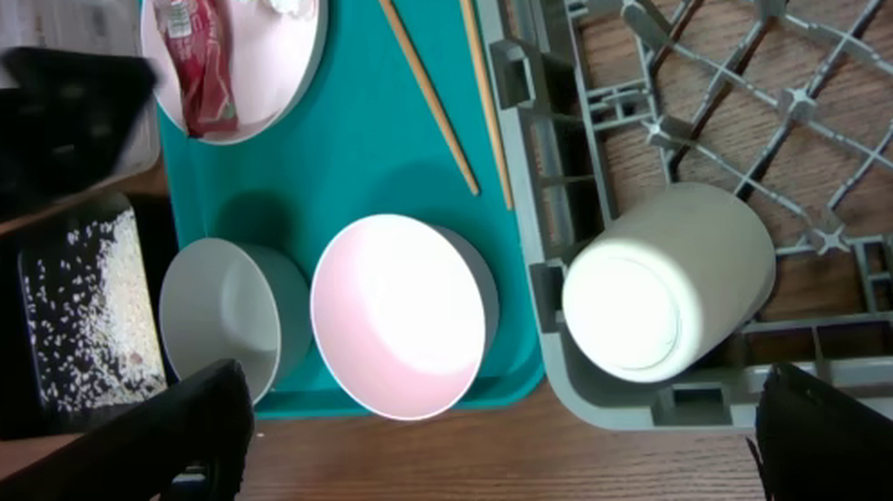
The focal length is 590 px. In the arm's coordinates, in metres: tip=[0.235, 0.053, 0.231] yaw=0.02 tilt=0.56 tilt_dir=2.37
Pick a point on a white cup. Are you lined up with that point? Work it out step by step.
White cup: pixel (673, 274)
Spot straight below the gripper: (643, 266)
Gap right in the image ≈ 0.010 m
Gap up in the image ≈ -0.002 m
Image right, in the arm's axes = (cos(yaw), sin(yaw)) = (cos(0.02), sin(0.02)) = (1.000, 0.020)
Image up, in the arm's axes = (-sin(yaw), cos(yaw)) = (-0.020, 1.000)
Move = gap right × image right + gap up × image up = 0.010 × (1.000, 0.020) + (-0.002) × (-0.020, 1.000) = (0.010, -0.002) m
Goal = tip + move = (0.235, 0.053) + (0.010, -0.002) = (0.245, 0.051) m
Distance to move = √(0.010² + (-0.002)²) = 0.010 m
Lined up (within 0.02 m)? 0.010 < 0.02, so yes
